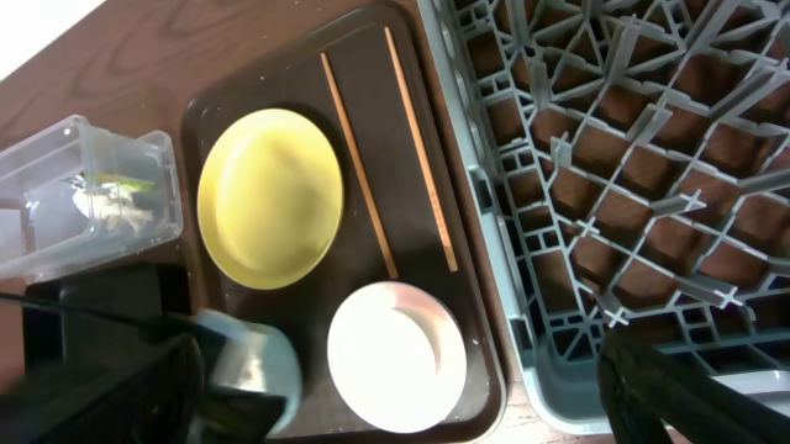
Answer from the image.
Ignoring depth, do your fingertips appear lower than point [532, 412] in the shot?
No.

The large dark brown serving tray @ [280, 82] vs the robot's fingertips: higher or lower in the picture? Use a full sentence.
The large dark brown serving tray @ [280, 82] is higher in the picture.

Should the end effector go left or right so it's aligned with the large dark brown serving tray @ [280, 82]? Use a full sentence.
To grasp the large dark brown serving tray @ [280, 82], the jaws have to slide left.

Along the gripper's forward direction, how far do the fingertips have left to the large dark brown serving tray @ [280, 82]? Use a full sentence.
In the gripper's forward direction, the gap from the tips to the large dark brown serving tray @ [280, 82] measures 15.0 in.

